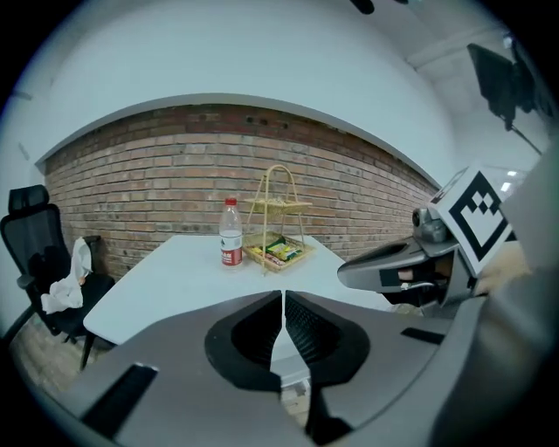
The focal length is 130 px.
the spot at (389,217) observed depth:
986 mm
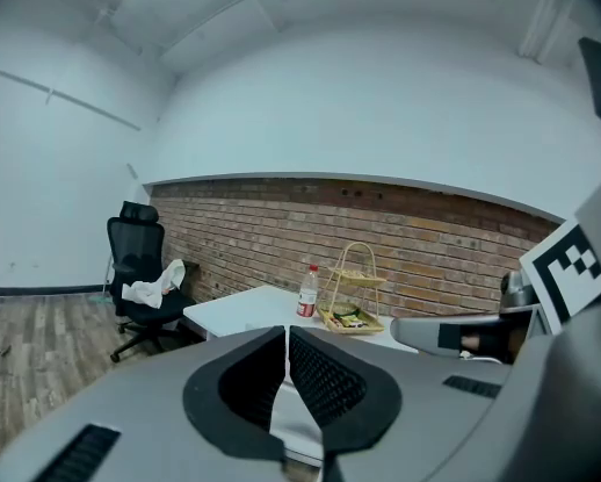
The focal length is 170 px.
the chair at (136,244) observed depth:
1046 mm
